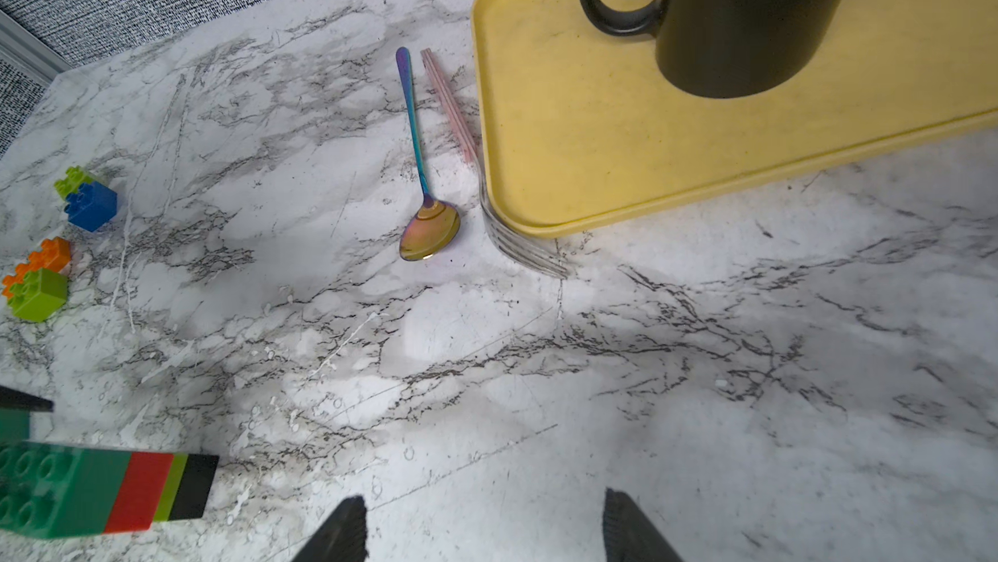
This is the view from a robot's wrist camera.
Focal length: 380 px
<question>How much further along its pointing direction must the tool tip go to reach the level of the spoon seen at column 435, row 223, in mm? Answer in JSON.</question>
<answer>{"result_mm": 159}</answer>
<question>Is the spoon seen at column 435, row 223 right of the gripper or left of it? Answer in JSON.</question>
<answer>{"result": "left"}</answer>
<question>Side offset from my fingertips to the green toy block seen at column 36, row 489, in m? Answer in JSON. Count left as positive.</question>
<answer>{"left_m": 0.180}</answer>
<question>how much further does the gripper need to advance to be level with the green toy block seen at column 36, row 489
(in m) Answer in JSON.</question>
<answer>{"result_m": 0.043}</answer>
